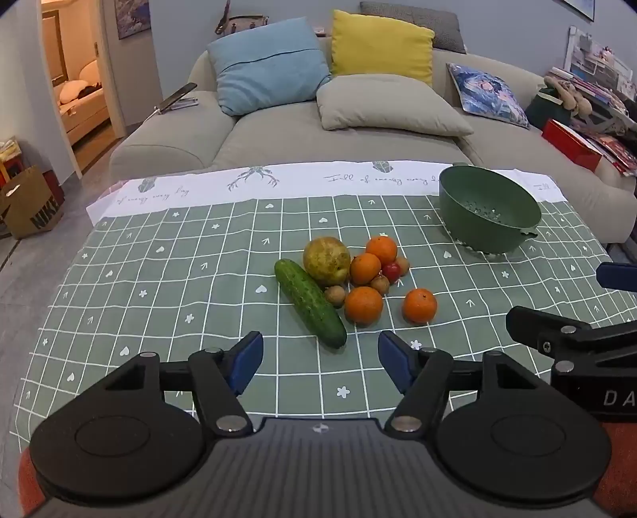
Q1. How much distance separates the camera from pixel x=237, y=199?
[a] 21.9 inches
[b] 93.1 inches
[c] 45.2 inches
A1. [a]

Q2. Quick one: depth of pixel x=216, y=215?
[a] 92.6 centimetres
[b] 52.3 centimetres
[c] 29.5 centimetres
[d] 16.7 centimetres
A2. [b]

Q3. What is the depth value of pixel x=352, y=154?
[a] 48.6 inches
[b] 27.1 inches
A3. [b]

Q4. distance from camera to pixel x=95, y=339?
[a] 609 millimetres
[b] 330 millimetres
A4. [b]

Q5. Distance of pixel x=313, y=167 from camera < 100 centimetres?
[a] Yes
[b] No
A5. [a]

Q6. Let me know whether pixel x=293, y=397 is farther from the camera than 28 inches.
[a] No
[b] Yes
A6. [a]

